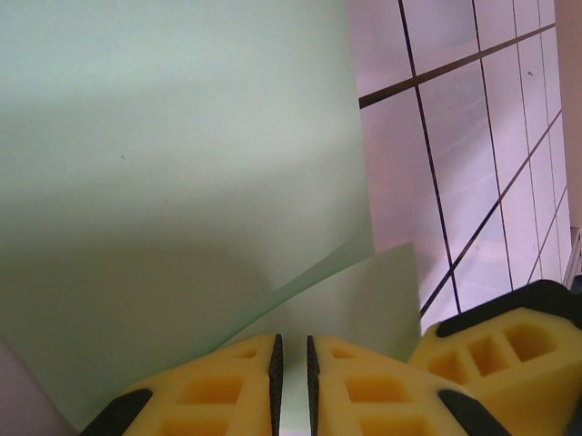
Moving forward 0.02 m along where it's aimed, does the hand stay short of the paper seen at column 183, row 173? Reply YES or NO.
NO
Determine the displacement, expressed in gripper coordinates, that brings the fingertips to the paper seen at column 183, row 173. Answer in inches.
1.0 left / 1.8 up / 0.4 forward
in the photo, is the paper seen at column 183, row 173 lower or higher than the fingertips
higher
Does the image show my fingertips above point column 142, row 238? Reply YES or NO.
NO
